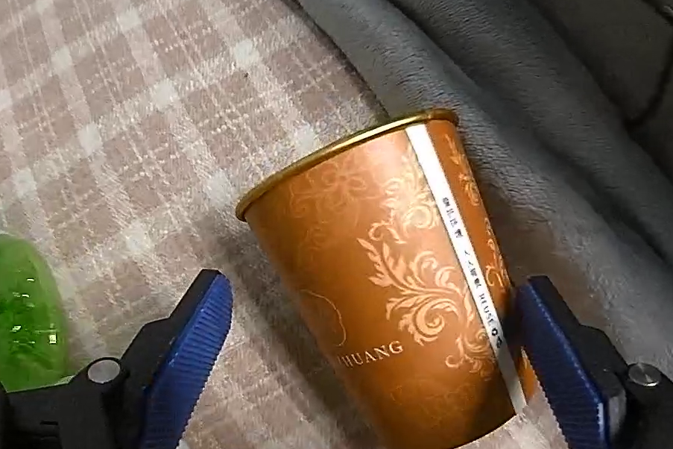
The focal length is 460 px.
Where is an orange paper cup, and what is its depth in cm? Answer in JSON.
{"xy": [376, 232], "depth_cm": 10.4}
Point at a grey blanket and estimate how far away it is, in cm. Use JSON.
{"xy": [430, 24], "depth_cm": 15.6}
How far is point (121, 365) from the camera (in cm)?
7.1
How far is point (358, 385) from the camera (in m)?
0.111
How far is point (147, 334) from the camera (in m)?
0.082
